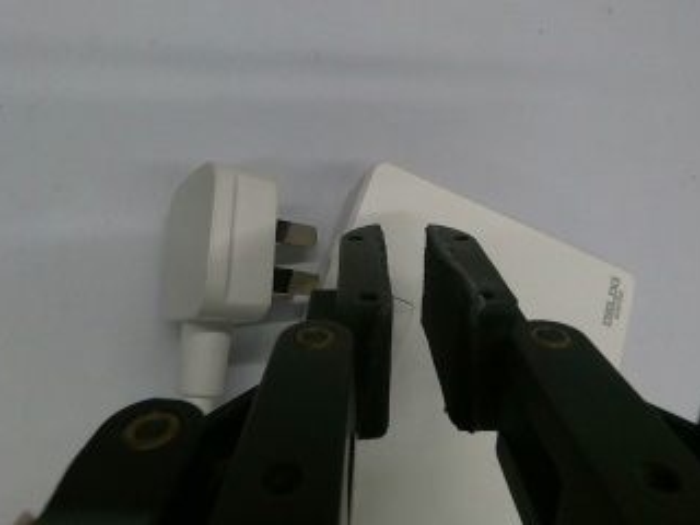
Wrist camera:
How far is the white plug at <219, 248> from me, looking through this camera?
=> 10.2 cm, roughly.
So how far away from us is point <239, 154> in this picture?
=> It's 14.2 cm away.
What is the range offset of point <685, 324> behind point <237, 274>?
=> Roughly 5.8 cm.
